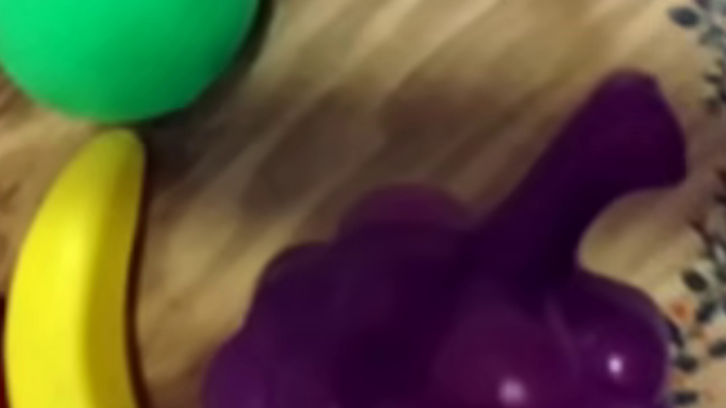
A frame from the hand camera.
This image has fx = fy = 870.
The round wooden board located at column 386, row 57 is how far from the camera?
approx. 216 millimetres
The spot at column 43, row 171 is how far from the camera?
approx. 238 millimetres
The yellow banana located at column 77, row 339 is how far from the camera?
approx. 210 millimetres
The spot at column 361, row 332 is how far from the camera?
approx. 103 millimetres
